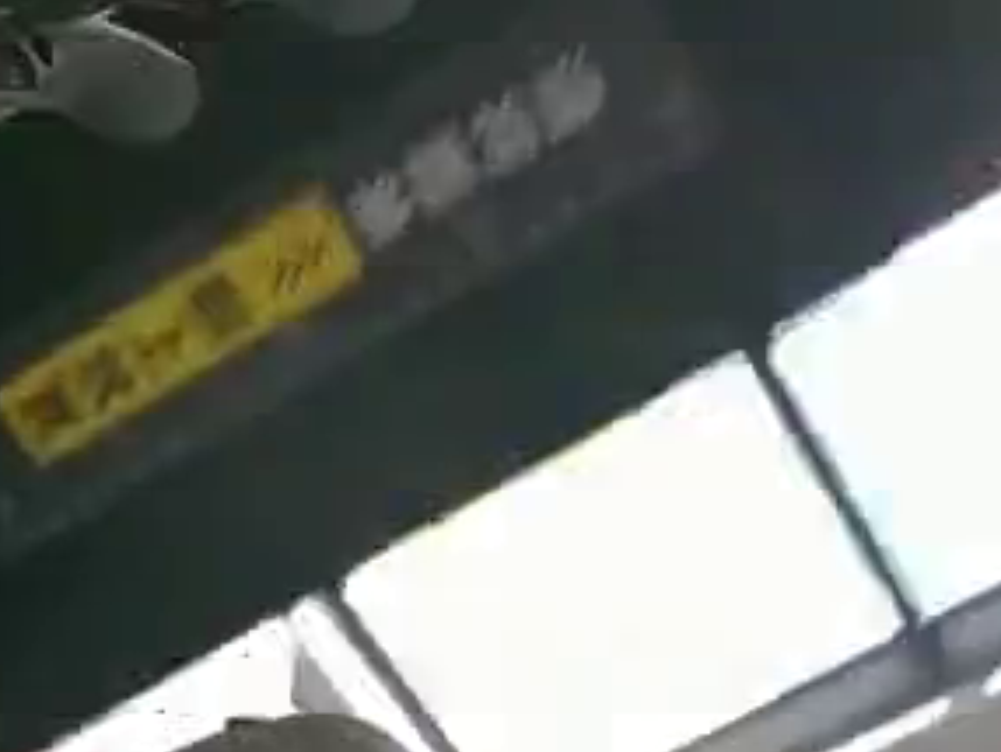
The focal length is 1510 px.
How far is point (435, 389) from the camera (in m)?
0.334
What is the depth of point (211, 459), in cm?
34.4
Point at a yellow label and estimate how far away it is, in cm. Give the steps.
Location: (288, 264)
Endpoints: (12, 431), (348, 228)
Span in the image = √((348 - 12)² + (431 - 228)²) = 393 px
Physical span ≈ 9.1 cm
Depth = focal length × physical span / span in the image = 1510 × 9.1 / 393 = 35.0 cm
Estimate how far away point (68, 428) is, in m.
0.343
